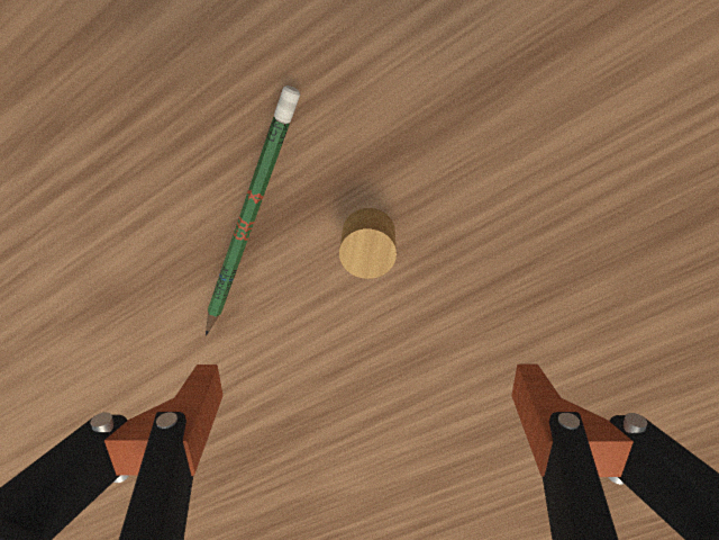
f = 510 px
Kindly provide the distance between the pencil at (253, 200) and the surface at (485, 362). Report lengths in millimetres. Close to 154 millimetres.
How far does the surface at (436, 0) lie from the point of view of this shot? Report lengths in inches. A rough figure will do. 8 inches or so.
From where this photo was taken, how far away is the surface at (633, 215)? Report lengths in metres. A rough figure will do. The camera is 0.23 metres from the surface at (633, 215).
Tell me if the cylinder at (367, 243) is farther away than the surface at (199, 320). no
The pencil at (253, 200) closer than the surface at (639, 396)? yes
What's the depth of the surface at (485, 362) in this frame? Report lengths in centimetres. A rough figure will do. Roughly 28 centimetres from the viewpoint.
